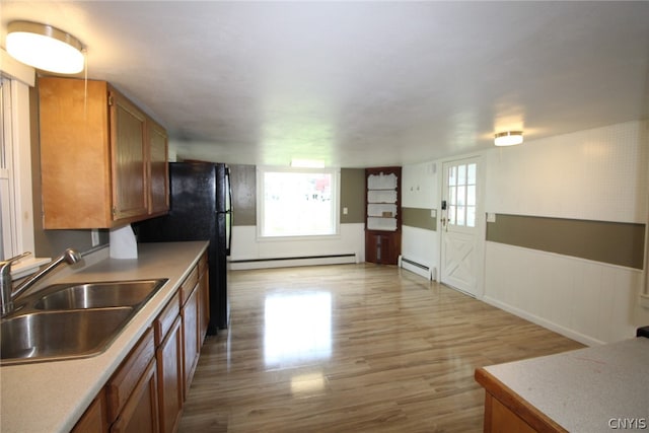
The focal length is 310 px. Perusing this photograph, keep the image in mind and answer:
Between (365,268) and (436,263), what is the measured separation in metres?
1.44

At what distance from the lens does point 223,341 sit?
3.07 m

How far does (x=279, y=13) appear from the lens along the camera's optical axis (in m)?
1.09

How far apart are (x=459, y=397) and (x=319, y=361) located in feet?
3.71

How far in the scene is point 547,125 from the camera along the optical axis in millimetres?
2738

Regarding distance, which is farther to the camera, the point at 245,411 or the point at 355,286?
the point at 355,286

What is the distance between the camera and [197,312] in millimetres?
2502

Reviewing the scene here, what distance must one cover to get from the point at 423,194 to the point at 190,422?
4854 mm

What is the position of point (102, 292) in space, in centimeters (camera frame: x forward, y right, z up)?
(179, -130, -44)

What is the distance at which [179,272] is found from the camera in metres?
2.07

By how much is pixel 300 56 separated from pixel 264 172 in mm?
4762

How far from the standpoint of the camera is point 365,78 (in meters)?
1.66

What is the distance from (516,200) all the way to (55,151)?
4.34m

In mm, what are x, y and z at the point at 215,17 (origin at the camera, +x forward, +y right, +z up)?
(1106, -394, 719)

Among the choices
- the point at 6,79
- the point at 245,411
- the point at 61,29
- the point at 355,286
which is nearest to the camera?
the point at 61,29

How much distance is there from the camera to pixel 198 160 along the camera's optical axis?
548cm

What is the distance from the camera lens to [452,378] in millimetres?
2455

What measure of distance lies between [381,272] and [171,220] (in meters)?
3.92

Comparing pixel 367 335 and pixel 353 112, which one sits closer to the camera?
pixel 353 112

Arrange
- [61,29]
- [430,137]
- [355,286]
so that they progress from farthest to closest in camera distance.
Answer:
[355,286] → [430,137] → [61,29]

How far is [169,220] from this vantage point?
3.25 metres

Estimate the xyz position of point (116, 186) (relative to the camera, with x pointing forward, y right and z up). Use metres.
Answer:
(1.80, -1.23, 0.18)

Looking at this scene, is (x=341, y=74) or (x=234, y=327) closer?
(x=341, y=74)
